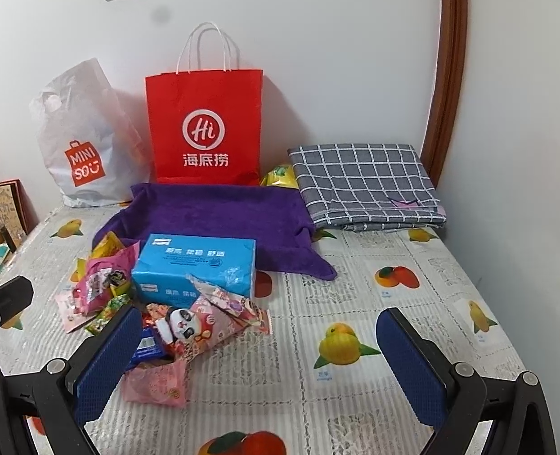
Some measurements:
How far is the spot at (457,164) to the spot at (253,427), in cm? No need to be exact.
Answer:
Straight line: 71 centimeters.
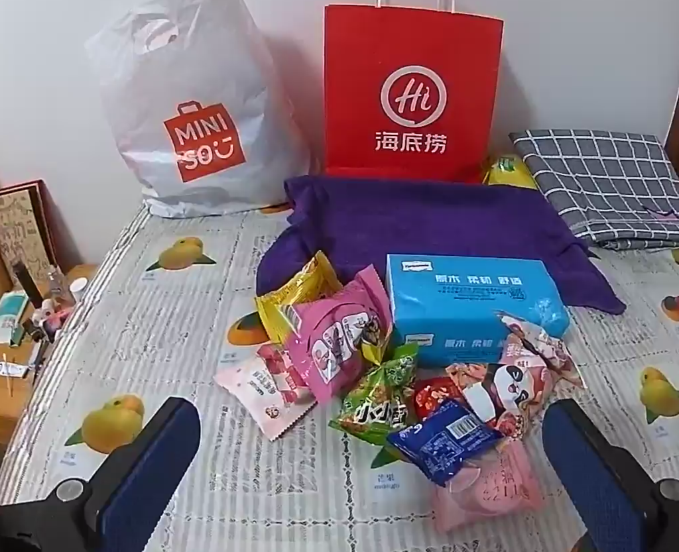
How far is the spot at (136,131) to the spot at (241,238), in cm? No need to be exact.
Answer:
Straight line: 21 centimeters.
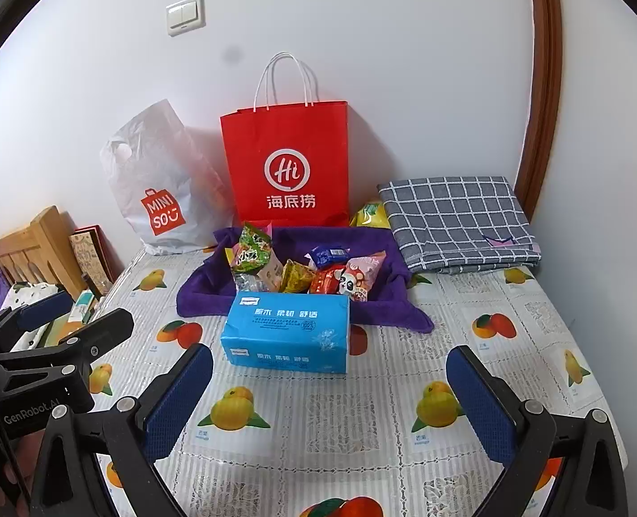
How far is the spot at (476,399) to the spot at (278,126), in cm? No need to be exact.
Answer:
Straight line: 47 centimeters.
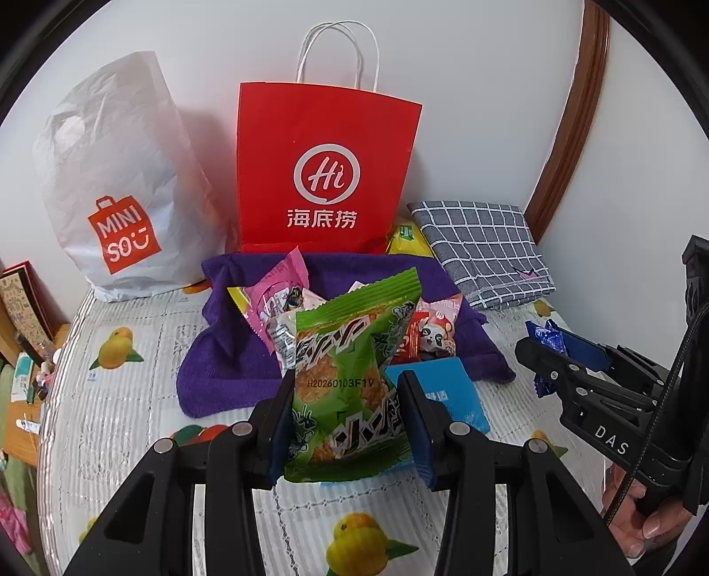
How far is the spot at (230,484) to the spot at (358,356), in cm? No need to be exact.
Answer:
Straight line: 5 centimeters.
